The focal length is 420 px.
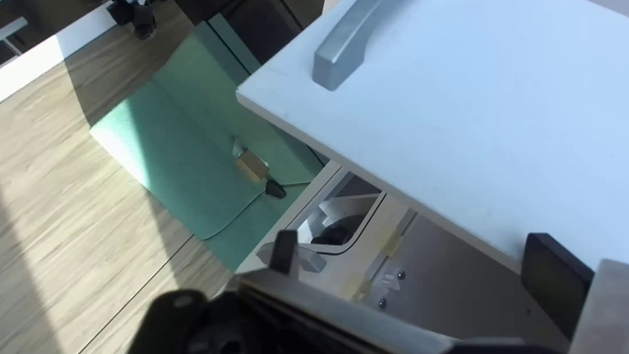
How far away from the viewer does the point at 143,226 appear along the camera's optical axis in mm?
2151

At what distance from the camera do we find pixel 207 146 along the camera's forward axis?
2.111 metres

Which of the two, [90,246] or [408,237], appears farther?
[90,246]

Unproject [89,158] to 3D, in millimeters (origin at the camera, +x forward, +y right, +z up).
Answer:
(2065, -1072, 86)

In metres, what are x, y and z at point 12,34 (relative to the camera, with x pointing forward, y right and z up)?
(2.048, -1.406, 0.663)

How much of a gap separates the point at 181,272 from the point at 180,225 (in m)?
0.244

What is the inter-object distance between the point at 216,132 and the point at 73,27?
0.827m

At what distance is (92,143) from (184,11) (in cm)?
80.0

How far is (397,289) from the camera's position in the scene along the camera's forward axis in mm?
359

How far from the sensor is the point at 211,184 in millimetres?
2121

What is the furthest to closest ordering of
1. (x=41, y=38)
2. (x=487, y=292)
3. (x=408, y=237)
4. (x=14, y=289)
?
(x=41, y=38), (x=14, y=289), (x=487, y=292), (x=408, y=237)

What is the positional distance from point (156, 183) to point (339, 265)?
71.39 inches

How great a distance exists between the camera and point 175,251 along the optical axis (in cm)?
221.3

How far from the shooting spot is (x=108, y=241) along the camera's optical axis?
2073 mm

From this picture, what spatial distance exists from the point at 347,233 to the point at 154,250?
1925 millimetres

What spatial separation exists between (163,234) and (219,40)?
1064 mm

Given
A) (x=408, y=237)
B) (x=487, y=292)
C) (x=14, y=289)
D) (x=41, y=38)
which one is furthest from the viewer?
(x=41, y=38)

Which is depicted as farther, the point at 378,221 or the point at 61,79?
the point at 61,79

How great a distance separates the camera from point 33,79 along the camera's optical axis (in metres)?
1.990

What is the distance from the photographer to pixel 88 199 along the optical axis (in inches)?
80.69

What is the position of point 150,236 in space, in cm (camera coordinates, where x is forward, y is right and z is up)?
(216.3, -82.8, -30.2)

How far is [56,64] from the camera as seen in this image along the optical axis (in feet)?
6.680

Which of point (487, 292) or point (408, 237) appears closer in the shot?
point (408, 237)
